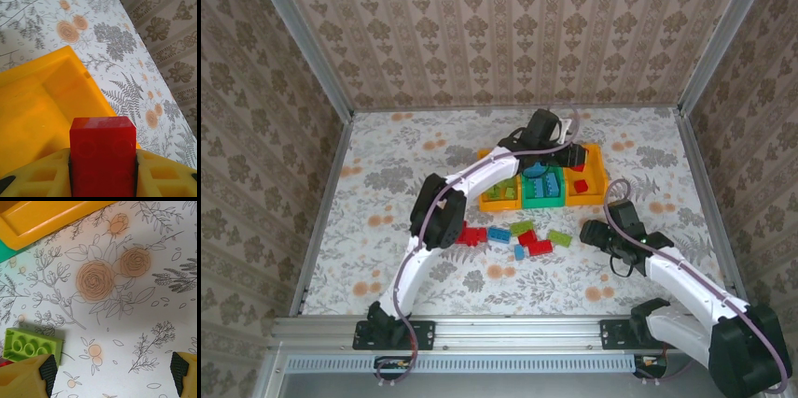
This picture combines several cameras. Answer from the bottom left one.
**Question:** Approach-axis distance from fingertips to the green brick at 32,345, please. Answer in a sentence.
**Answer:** Depth-wise, along the approach, the green brick at 32,345 lies in front of the fingers by 5.3 cm.

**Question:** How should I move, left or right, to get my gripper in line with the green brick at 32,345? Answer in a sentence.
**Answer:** Horizontally, the green brick at 32,345 is offset from the gripper to the left.

